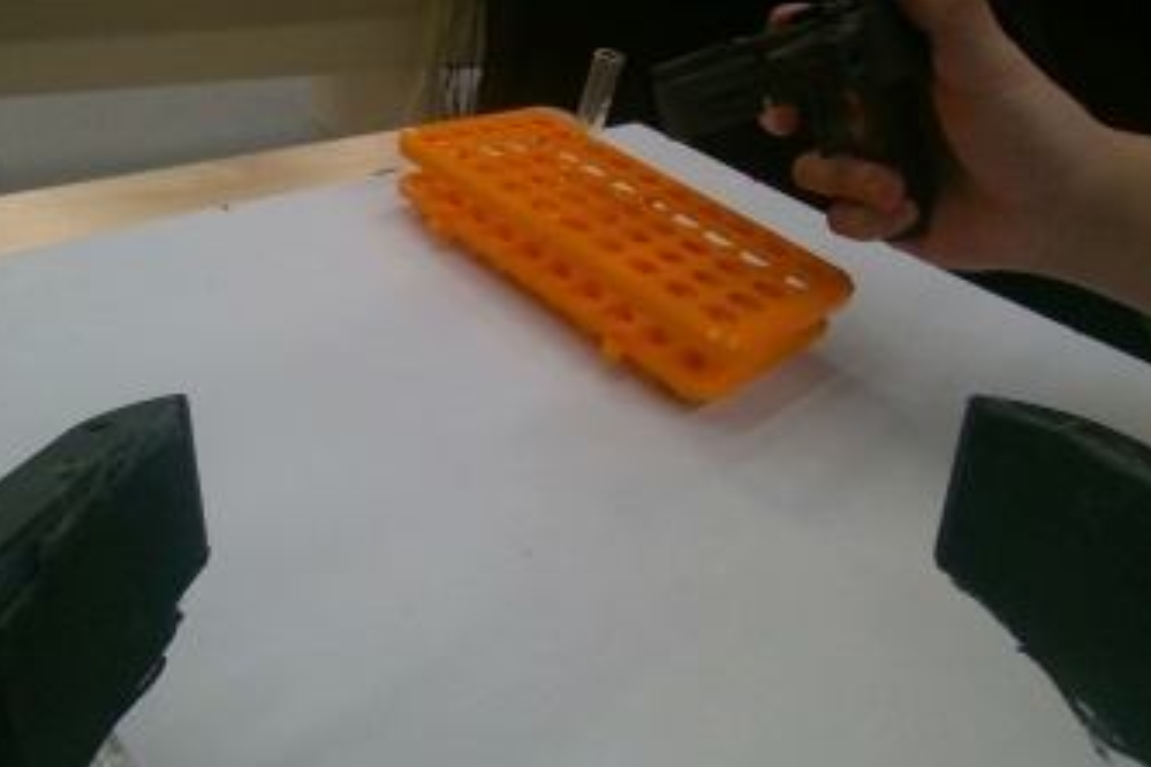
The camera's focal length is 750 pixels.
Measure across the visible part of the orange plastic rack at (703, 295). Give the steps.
Physical size ≈ 24.5 cm
Edges: (403, 135), (789, 350)
Size in the image = √((789 - 403)² + (350 - 135)²) = 442 px
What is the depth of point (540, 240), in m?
0.38
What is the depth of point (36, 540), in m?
0.06
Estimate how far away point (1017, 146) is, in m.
0.31
